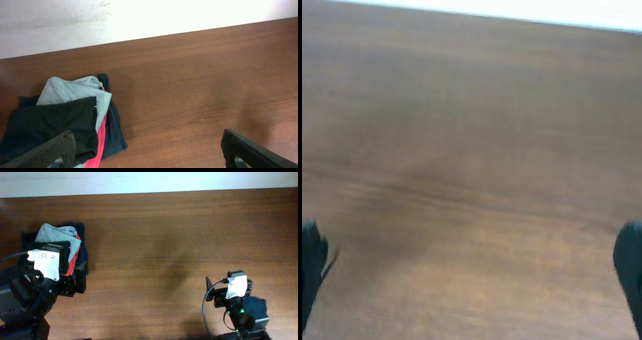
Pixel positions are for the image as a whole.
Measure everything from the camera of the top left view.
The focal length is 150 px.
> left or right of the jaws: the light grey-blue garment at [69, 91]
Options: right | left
left
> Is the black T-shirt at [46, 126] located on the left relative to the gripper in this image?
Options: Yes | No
Yes
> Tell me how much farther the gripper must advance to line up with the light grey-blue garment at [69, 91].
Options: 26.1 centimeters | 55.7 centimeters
26.1 centimeters
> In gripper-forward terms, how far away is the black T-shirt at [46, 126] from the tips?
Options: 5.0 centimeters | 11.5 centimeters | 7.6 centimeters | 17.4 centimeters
17.4 centimeters
